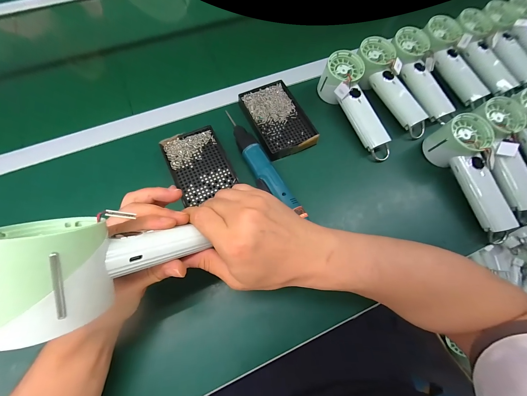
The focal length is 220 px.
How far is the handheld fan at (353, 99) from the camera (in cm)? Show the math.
Edge pixels: (336, 50), (377, 162)
True span ≈ 20.1 cm
Span in pixels = √((377 − 336)² + (162 − 50)²) = 119 px
Distance = focal length × true span ÷ span in pixels = 220 × 20.1 ÷ 119 = 37.2 cm
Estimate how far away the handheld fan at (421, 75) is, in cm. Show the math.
Edge pixels: (402, 27), (439, 122)
True span ≈ 18.4 cm
Span in pixels = √((439 − 402)² + (122 − 27)²) = 102 px
Distance = focal length × true span ÷ span in pixels = 220 × 18.4 ÷ 102 = 39.7 cm
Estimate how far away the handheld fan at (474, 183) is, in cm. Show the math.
Edge pixels: (441, 126), (519, 227)
True span ≈ 19.2 cm
Span in pixels = √((519 − 441)² + (227 − 126)²) = 128 px
Distance = focal length × true span ÷ span in pixels = 220 × 19.2 ÷ 128 = 33.0 cm
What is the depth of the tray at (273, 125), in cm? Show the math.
Edge pixels: (260, 86), (297, 152)
True span ≈ 13.1 cm
Span in pixels = √((297 − 260)² + (152 − 86)²) = 76 px
Distance = focal length × true span ÷ span in pixels = 220 × 13.1 ÷ 76 = 37.9 cm
